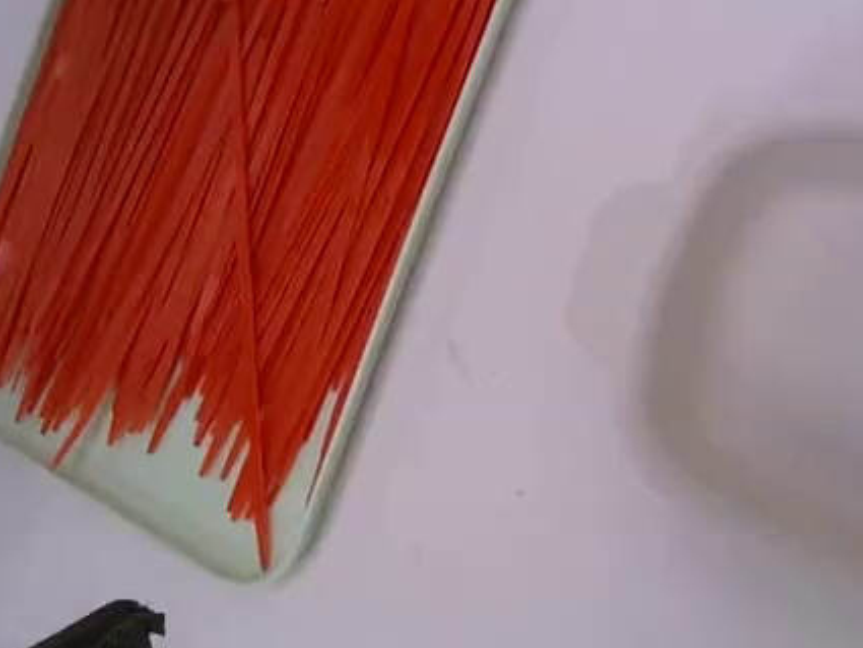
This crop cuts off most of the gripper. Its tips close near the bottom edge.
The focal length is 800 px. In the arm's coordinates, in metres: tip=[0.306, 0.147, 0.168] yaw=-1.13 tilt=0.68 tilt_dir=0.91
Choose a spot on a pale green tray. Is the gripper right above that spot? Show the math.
Pale green tray: pixel (155, 490)
Spot straight below the gripper: (738, 522)
Gap right in the image ≈ -0.265 m
Gap up in the image ≈ 0.010 m
Image right, in the arm's axes = (cos(yaw), sin(yaw)) = (cos(-1.13), sin(-1.13)) = (0.427, -0.904)
Image up, in the arm's axes = (-sin(yaw), cos(yaw)) = (0.904, 0.427)
Move = gap right · image right + gap up · image up = -0.265 · (0.427, -0.904) + 0.010 · (0.904, 0.427) = (-0.104, 0.244) m
Goal = tip + move = (0.306, 0.147) + (-0.104, 0.244) = (0.202, 0.391) m
Distance to move = √((-0.104)² + 0.244²) = 0.265 m
Lined up (within 0.02 m)? 0.265 ≥ 0.02, so no
